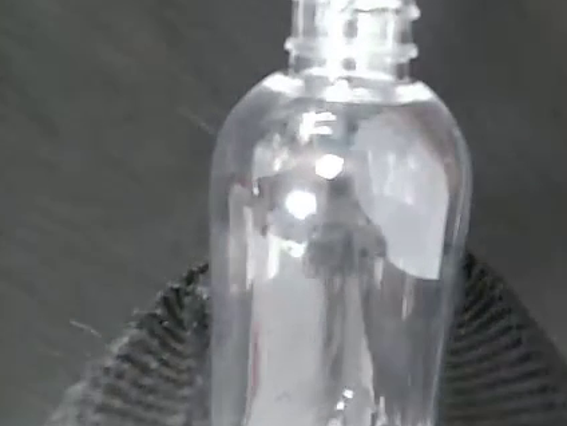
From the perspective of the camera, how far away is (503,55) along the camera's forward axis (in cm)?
14.2

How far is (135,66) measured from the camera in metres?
0.149

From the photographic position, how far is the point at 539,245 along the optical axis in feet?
0.521

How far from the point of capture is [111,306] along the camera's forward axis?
0.173 meters

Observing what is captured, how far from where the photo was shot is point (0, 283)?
0.565 feet

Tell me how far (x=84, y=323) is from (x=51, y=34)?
78 mm

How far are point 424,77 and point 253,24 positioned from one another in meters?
0.043

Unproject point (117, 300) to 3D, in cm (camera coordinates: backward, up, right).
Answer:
(-17.2, -2.4, -4.5)

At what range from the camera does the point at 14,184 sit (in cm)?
16.1

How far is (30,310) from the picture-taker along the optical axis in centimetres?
17.5

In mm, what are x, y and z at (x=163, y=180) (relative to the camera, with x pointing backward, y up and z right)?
(-159, 9, -31)

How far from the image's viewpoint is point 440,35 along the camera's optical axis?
141 millimetres

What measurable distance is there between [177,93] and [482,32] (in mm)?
75

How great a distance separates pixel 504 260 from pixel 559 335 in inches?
1.18

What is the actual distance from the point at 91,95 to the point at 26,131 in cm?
2.0

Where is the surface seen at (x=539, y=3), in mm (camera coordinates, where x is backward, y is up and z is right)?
(-137, 49, 60)

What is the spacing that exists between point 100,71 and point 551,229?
0.399 feet

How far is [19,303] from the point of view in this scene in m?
0.174
